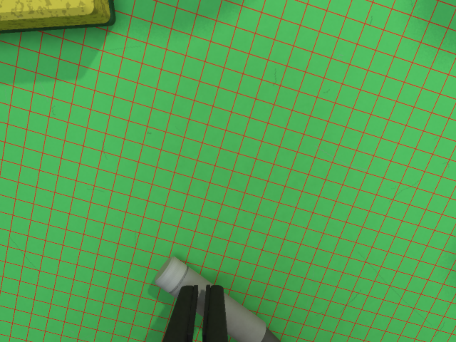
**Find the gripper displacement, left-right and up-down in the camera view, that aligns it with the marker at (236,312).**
0.015 m right; 0.016 m down.

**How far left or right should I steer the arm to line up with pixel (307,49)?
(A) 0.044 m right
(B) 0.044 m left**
A

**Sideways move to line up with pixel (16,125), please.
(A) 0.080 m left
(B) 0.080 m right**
A

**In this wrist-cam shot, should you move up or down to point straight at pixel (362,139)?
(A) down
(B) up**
B

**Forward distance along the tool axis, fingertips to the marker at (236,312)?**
0.005 m.

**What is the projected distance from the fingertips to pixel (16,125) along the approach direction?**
0.018 m.

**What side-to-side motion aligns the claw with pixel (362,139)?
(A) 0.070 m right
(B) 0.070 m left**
A

